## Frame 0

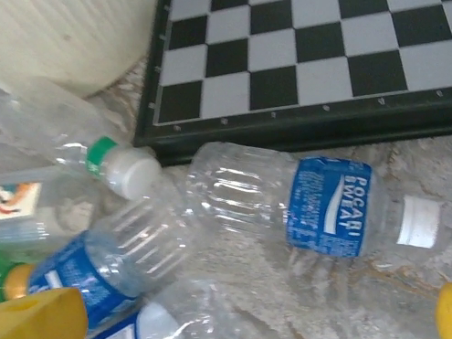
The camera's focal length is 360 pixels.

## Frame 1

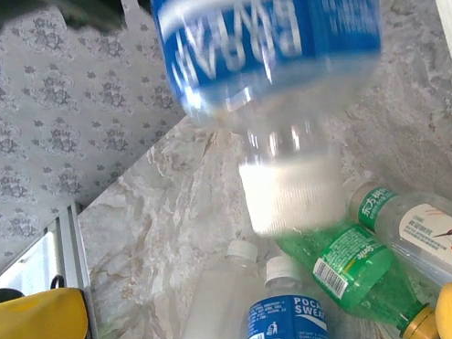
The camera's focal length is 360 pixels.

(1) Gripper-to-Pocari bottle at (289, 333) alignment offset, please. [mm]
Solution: 22 millimetres to the right, then 146 millimetres down
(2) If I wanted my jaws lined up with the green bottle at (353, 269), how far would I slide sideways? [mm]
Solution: 70 millimetres to the right
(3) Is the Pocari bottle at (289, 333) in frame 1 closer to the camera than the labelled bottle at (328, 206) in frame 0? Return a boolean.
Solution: false
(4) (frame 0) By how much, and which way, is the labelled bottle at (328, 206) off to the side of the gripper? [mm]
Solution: 41 millimetres to the right
